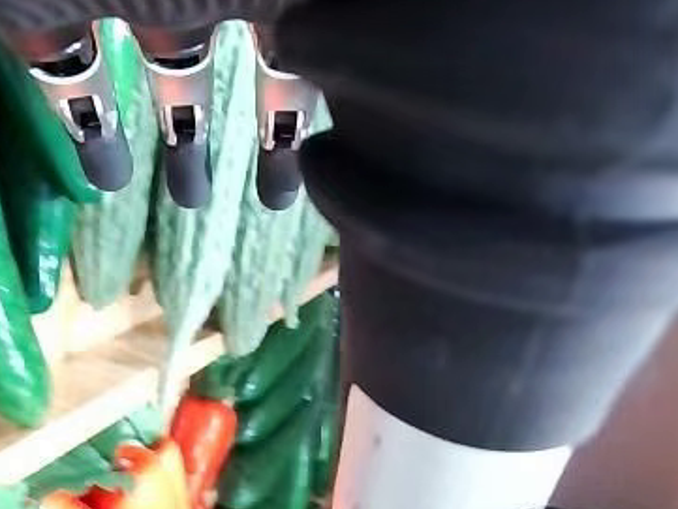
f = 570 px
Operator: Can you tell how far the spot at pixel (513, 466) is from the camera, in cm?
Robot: The distance between the lens and the spot at pixel (513, 466) is 6.5 centimeters.
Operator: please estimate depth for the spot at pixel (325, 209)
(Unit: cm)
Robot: Looking through the camera, the spot at pixel (325, 209) is about 6.4 centimeters away.
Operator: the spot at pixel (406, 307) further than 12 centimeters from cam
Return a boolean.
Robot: false
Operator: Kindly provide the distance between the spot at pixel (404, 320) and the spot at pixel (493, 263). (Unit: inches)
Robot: The direct distance between the spot at pixel (404, 320) and the spot at pixel (493, 263) works out to 0.5 inches.
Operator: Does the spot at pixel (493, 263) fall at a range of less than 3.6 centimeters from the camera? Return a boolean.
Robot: false
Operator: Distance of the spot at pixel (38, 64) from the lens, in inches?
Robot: The camera is separated from the spot at pixel (38, 64) by 4.6 inches.
